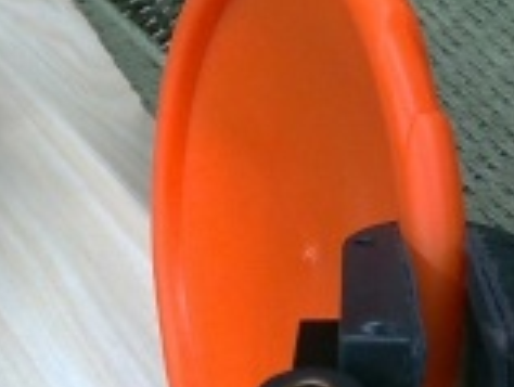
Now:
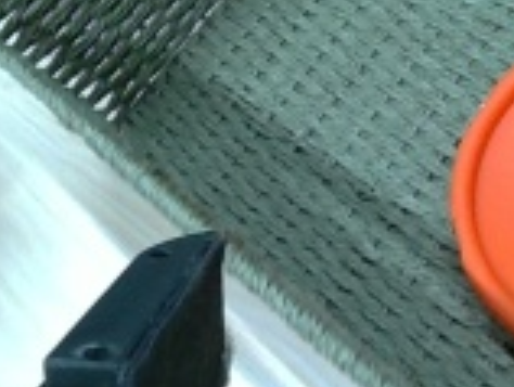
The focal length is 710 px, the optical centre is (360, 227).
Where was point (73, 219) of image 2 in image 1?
[90, 168]
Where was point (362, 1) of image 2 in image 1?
hidden
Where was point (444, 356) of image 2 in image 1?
hidden
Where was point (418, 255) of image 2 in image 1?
hidden
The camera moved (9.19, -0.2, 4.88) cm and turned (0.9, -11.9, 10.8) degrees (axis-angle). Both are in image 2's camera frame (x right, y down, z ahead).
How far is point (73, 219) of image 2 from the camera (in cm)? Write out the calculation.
Same point in image 1: (90, 168)
Lens distortion: small
With the camera's turn undone = (90, 168) rotated by (-0.9, 11.9, -10.8) degrees = (243, 217)
Disparity in x = 243 − 73 = 170 px
Pixels from centre = 243 − 360 = -117 px
Depth = (focal length × move right − pixels from centre × move ahead) ÷ disparity = (710 × 9.19 − (-117) × 4.88) ÷ 170 = (6524.9 − (-570.96)) ÷ 170 = 7095.86 ÷ 170 = 41.7 cm
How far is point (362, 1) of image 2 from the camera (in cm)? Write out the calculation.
Same point in image 1: hidden, so can't triangulate
Estimated depth ≈ 37.7 cm
